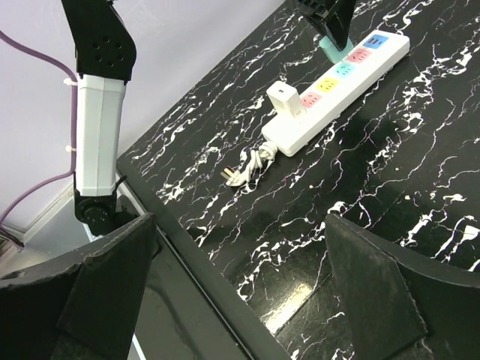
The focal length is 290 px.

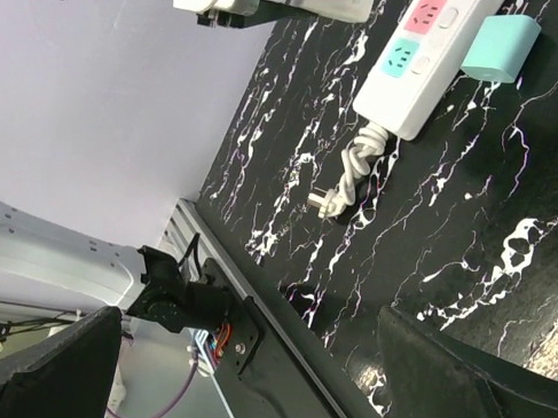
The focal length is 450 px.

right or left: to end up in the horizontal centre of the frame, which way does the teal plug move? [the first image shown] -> left
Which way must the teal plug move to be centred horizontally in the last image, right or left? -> left
